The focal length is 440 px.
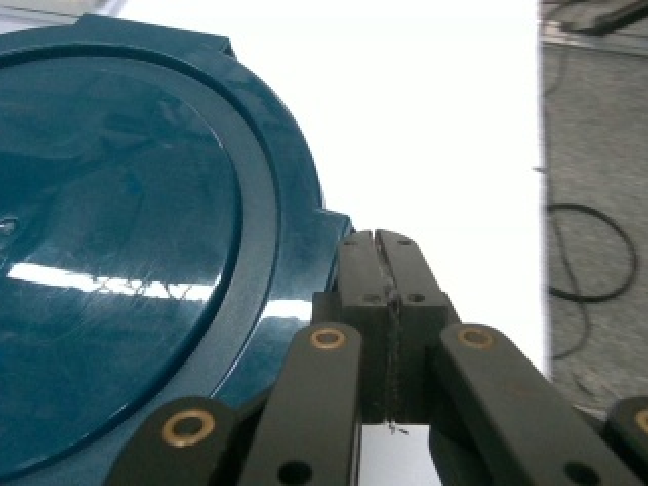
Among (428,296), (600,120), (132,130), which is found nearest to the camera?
(428,296)

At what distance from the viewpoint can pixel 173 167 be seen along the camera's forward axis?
0.133 meters

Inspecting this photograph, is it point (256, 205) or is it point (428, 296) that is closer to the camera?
point (428, 296)

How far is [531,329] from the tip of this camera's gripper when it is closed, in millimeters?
85

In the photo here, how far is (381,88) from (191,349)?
0.169 m

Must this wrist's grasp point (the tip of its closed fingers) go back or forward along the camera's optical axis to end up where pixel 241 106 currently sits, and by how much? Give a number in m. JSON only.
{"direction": "forward", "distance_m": 0.036}

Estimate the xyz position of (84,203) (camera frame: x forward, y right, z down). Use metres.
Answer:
(0.125, -0.067, -0.011)

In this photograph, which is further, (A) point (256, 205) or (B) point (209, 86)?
(B) point (209, 86)

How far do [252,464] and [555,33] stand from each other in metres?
1.402

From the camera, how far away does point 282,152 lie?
133mm

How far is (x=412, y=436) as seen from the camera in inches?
5.67

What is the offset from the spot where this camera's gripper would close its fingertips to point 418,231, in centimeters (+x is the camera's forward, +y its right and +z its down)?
(6.7, 2.7, -1.1)

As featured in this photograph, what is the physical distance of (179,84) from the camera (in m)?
0.163

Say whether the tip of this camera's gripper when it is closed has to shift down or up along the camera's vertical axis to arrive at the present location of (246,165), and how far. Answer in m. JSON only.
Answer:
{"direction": "up", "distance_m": 0.030}

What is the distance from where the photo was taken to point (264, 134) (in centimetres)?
13.7

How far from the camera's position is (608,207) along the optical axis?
0.940 meters

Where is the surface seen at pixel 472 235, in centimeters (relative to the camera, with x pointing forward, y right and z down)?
(18.0, 6.1, -0.3)

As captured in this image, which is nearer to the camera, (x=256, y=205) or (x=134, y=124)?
(x=256, y=205)

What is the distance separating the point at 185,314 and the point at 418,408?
53mm

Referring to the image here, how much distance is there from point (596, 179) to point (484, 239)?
97.6 cm

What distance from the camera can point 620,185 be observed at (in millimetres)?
964

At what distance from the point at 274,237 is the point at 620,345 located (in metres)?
0.923

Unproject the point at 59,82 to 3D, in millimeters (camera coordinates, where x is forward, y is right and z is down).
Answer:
(166, -98, -60)

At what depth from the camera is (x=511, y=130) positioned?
0.669 feet

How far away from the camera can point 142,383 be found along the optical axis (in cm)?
9.1

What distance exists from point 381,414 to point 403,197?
12.4 cm

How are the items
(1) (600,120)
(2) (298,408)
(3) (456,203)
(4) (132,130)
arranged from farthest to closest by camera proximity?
(1) (600,120) > (3) (456,203) > (4) (132,130) > (2) (298,408)
